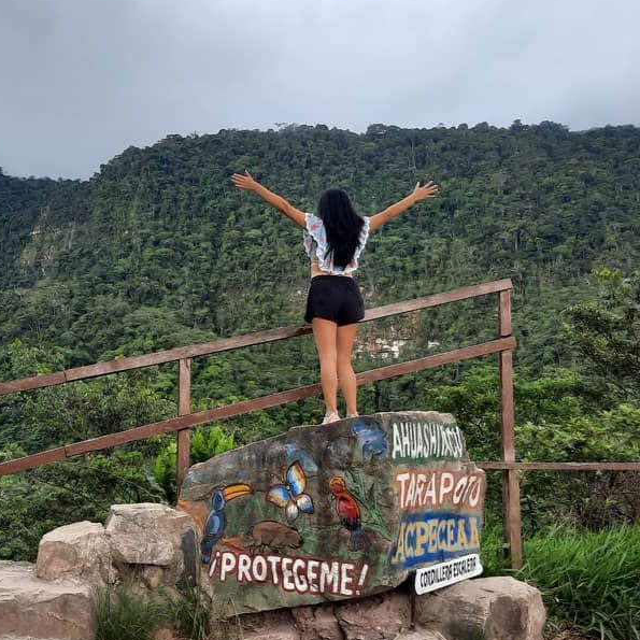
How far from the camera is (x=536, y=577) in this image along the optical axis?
415cm

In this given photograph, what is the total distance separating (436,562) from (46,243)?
54.3 meters

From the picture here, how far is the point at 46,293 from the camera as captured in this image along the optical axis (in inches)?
1278

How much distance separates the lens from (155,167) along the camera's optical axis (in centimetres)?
5840

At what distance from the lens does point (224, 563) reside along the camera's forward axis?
12.0ft

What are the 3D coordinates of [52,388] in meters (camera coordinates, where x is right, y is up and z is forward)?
(-3.74, -0.97, 10.74)

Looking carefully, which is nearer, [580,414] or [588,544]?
[588,544]

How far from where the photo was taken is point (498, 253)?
36491mm

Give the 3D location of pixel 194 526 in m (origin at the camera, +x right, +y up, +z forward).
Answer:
(-0.62, -1.01, 3.71)

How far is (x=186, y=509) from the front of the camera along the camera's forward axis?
12.3 ft

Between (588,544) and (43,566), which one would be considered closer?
(43,566)

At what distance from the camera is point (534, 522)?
23.2 ft

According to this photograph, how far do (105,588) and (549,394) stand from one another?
8212 mm

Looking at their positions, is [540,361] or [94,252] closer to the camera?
[540,361]

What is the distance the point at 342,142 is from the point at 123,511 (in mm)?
58553

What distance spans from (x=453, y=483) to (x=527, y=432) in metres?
4.25

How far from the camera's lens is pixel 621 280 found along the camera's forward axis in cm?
1007

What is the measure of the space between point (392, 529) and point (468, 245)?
35603mm

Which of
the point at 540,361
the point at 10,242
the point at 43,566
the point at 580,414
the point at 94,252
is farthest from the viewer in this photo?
the point at 10,242

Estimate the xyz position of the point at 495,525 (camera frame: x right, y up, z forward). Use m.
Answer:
(1.19, -1.39, 5.10)

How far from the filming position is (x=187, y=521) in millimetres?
3708

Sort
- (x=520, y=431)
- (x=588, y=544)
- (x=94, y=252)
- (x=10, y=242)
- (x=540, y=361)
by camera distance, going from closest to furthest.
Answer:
(x=588, y=544)
(x=520, y=431)
(x=540, y=361)
(x=94, y=252)
(x=10, y=242)

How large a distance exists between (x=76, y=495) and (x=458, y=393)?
475cm
